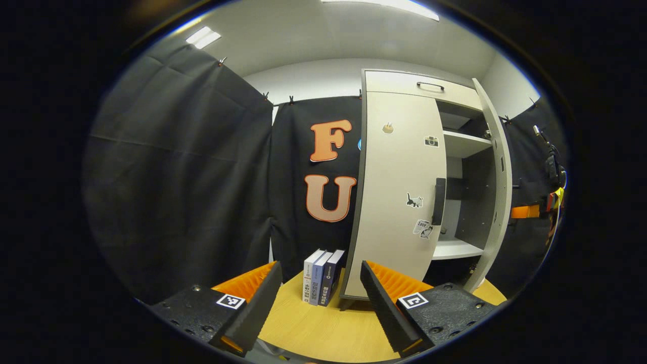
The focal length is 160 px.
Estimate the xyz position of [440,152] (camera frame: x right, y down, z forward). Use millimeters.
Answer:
(388, -117, 421)

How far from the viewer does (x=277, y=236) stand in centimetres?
122.6

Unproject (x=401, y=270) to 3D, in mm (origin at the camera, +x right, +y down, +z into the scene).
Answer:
(263, 330, 423)

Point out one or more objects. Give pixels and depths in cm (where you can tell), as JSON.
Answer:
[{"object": "wooden bench", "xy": [323, 329]}, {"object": "white shelves", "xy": [455, 248]}, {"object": "shoe cabinet", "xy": [404, 83], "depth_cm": 47.6}, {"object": "black upright handle", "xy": [439, 200], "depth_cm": 38.6}]

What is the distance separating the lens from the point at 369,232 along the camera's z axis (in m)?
0.476

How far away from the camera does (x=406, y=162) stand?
458 millimetres

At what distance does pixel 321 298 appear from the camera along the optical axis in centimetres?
55.2

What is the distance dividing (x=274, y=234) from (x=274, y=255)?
0.733 ft

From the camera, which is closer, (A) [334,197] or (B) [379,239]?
(B) [379,239]

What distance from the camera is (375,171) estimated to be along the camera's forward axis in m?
0.488

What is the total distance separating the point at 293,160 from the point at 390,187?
931 millimetres

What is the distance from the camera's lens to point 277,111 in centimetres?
133.3

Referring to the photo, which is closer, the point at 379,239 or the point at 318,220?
the point at 379,239

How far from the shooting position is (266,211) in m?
1.226

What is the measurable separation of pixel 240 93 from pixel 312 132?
26.59 inches

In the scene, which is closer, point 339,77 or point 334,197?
point 334,197

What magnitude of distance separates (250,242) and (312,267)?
70.5 cm

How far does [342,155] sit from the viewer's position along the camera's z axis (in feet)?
3.679
